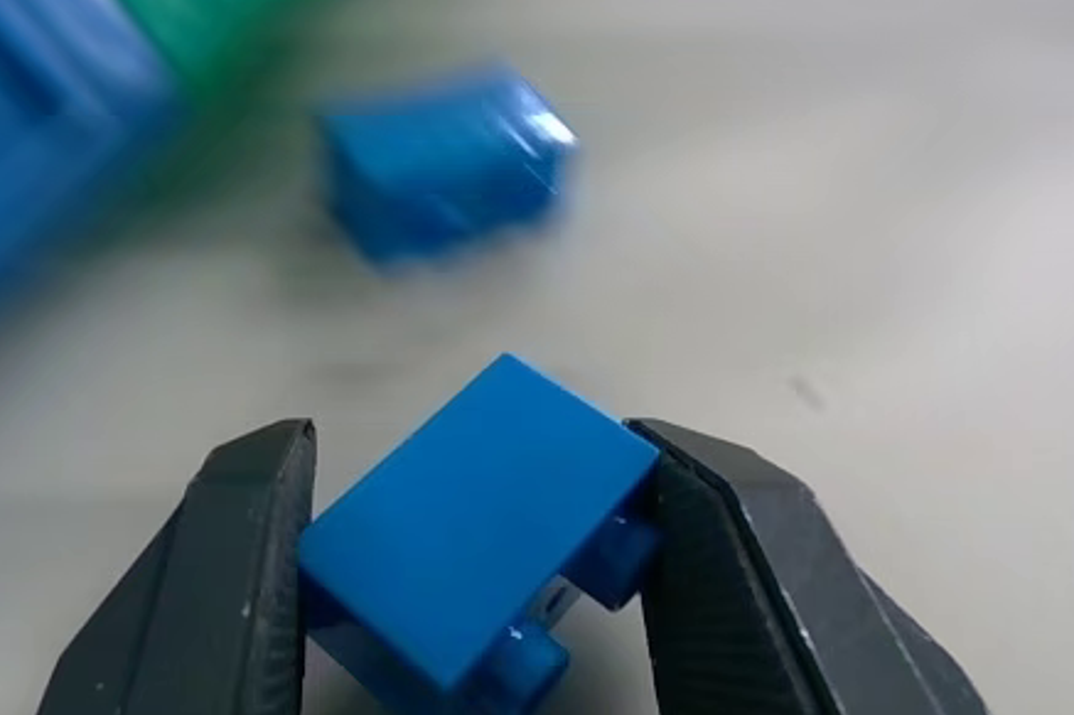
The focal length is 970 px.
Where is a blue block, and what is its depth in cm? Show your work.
Position in the image: (475, 534)
Edge pixels: (364, 683), (597, 410)
Size in pixels = sqrt((597 - 364)^2 + (683 - 410)^2) = 359 px
Actual size ≈ 3.5 cm
Depth = focal length * actual size / size in pixels = 970 * 3.5 / 359 = 9.5 cm
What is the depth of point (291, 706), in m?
0.084
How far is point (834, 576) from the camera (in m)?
0.071
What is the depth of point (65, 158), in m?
0.117
